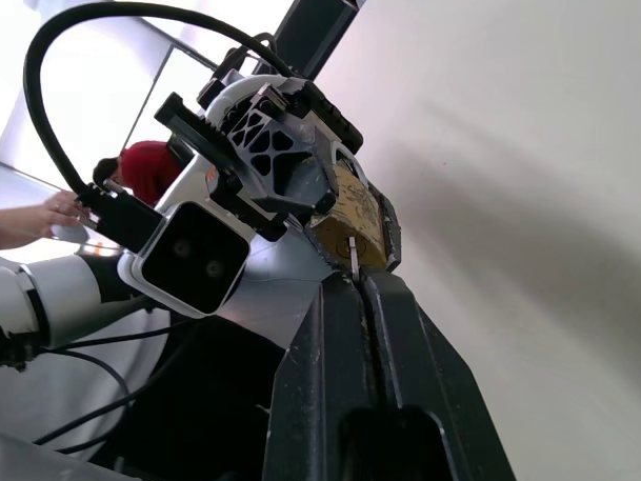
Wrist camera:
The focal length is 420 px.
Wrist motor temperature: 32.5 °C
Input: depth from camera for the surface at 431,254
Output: 288 mm
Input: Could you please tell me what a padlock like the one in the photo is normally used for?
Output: It is normally used to lock things such as gates, lockers or boxes so that they stay secure.
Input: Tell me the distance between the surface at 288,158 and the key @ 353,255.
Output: 33 mm
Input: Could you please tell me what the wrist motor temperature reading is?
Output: The wrist motor temperature is 32.5 °C.
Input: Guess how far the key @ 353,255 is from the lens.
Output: 106 mm
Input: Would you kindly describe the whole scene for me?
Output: Dark gripper jaws in the foreground point towards a worn, brass-coloured padlock held by another robot arm, with a thin metal key between the two. The other arm is white and black, with a cable looping from its camera-like module. A pale surface fills the right side, and a person in red and someone's hand can be seen in the background on the left.
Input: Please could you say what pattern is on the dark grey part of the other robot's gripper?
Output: Roughly triangular cut-outs
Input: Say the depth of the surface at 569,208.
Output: 217 mm
